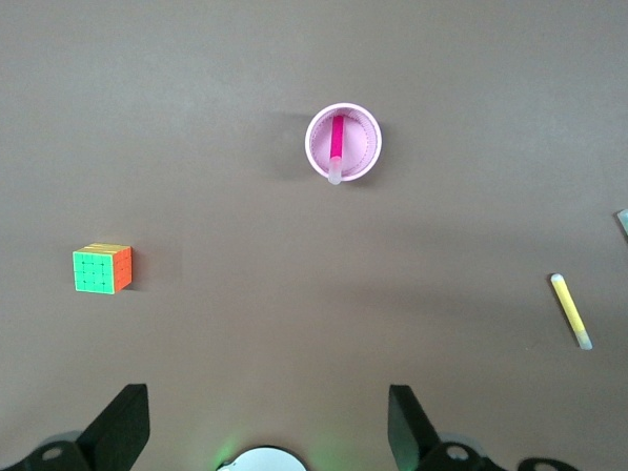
how far till the fingertips are even with the pink marker located at <337, 126>
A. 3.5 in
B. 7.3 in
C. 15.2 in
C
need to line up on the pink marker located at <337, 126>, how much each way
A. left: 2.6 in / up: 7.8 in
B. left: 2.6 in / down: 7.8 in
C. right: 2.6 in / up: 7.8 in
D. right: 2.6 in / down: 7.8 in
C
